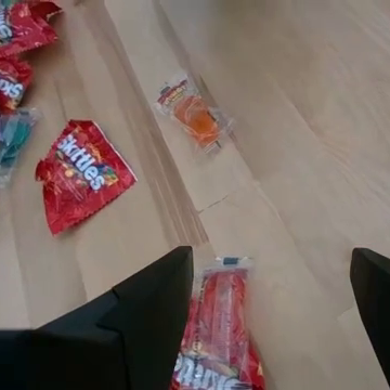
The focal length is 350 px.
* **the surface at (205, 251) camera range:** 0.226 m
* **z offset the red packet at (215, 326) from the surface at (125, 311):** 0.127 m
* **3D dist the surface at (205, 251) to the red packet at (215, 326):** 0.049 m
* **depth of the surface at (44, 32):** 0.341 m
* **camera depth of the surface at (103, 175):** 0.271 m
